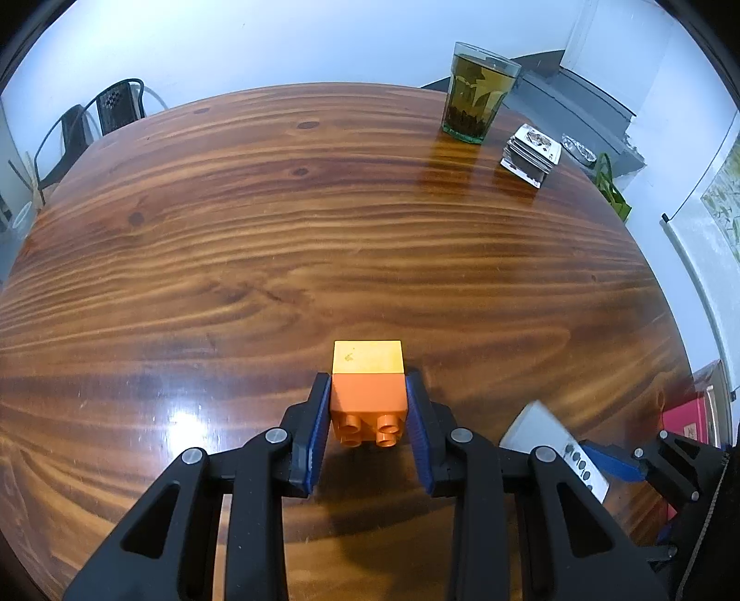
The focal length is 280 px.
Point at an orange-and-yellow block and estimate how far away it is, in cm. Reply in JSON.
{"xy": [368, 405], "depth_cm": 11.1}
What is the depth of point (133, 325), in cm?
15.3
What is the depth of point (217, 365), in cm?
14.9
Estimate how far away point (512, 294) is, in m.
0.197
